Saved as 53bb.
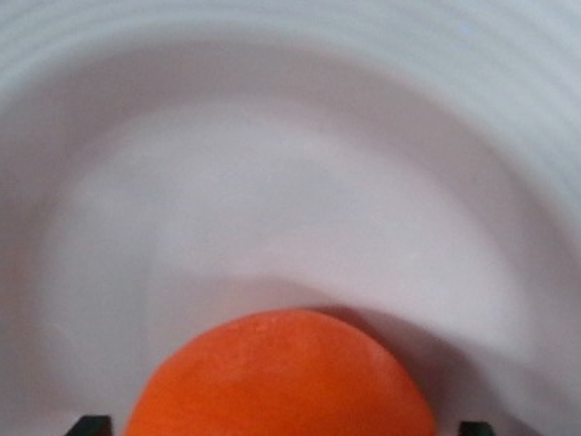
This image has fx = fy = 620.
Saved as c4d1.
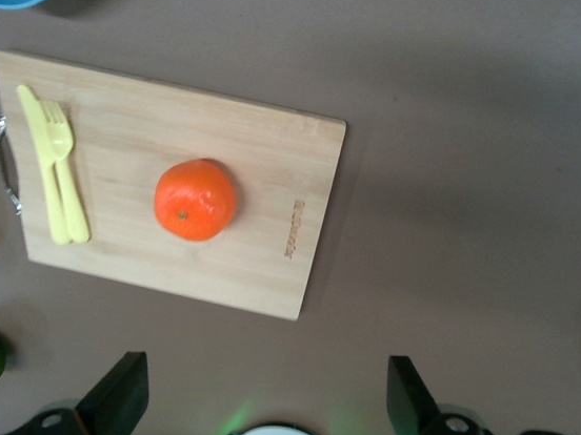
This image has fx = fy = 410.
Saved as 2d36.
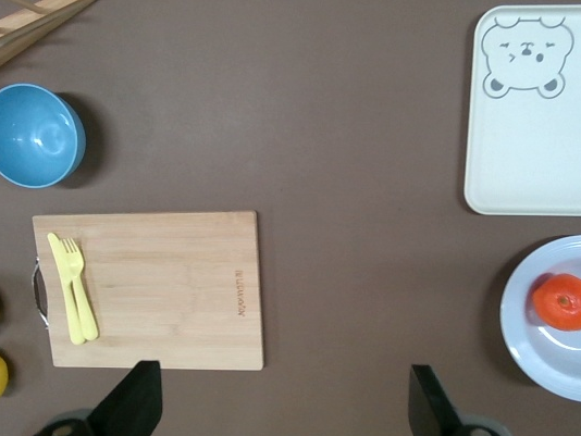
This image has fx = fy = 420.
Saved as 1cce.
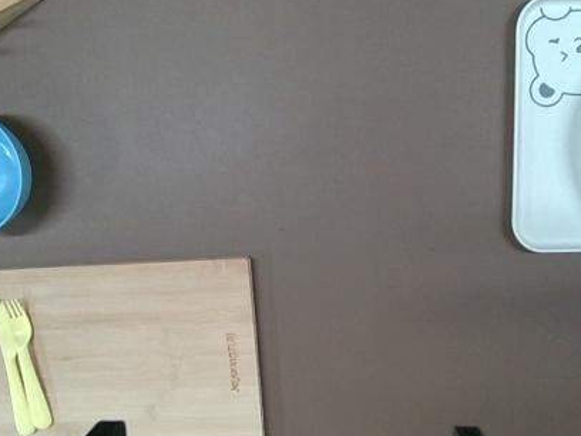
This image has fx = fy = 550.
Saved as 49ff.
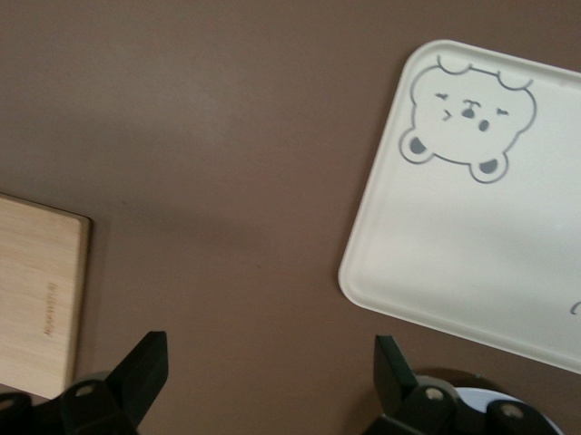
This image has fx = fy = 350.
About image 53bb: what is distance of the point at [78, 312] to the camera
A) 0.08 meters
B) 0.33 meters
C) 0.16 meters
C) 0.16 meters
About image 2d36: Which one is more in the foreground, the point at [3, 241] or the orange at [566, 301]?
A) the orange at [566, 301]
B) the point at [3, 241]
A) the orange at [566, 301]
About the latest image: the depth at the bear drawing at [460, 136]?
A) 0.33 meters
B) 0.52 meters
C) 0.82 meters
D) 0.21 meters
A) 0.33 meters
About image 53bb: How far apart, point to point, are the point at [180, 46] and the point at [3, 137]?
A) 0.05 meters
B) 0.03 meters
A) 0.05 meters
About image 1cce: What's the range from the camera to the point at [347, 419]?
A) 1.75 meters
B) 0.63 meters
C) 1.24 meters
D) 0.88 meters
B) 0.63 meters
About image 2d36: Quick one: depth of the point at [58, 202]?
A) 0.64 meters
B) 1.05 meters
A) 0.64 meters
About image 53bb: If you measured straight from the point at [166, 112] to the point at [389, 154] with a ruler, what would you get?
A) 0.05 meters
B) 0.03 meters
A) 0.05 meters
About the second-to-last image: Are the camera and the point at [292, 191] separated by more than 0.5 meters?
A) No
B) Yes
B) Yes
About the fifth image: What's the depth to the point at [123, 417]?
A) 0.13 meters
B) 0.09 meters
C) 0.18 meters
B) 0.09 meters
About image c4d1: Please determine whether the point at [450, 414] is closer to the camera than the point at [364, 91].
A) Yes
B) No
A) Yes
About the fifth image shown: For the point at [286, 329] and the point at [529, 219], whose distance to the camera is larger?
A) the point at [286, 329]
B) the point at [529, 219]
A) the point at [286, 329]
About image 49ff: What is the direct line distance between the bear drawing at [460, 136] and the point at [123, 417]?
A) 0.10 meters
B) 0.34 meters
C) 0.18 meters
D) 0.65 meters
B) 0.34 meters
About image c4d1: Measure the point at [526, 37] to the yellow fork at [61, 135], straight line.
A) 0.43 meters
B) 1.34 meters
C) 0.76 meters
A) 0.43 meters
